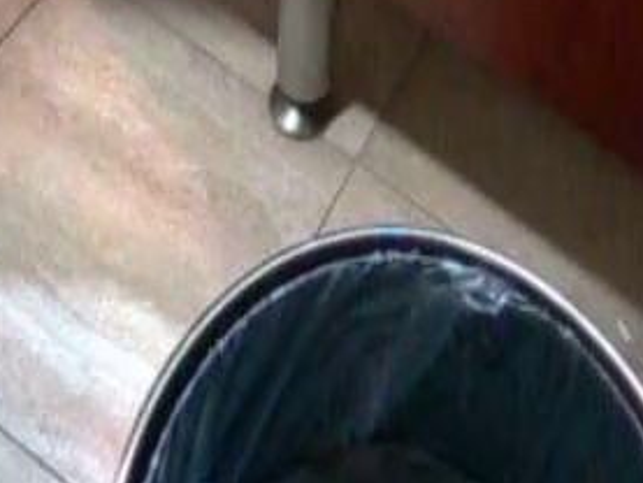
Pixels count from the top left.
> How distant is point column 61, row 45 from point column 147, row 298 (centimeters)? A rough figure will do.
20 cm.
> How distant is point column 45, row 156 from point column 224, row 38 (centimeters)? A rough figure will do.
18 cm.
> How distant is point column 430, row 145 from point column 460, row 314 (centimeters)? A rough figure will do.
36 cm.
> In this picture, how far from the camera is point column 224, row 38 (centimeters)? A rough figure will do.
70 cm.
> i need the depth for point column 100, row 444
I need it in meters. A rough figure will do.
0.54 m.
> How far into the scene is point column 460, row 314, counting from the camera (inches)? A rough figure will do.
13 in.
